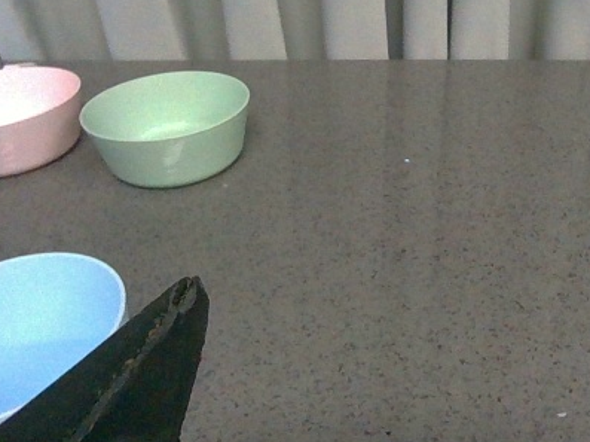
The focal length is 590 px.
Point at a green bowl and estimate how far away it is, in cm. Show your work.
Position in the image: (174, 142)
Endpoints: (83, 129), (244, 129)
Span in the image = 244 - 83 = 161 px
True span ≈ 10.8 cm
Distance from the camera = focal length * true span / span in the image = 590 * 10.8 / 161 = 39.6 cm
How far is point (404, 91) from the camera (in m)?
0.561
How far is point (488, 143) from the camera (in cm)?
47.2
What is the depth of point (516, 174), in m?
0.430
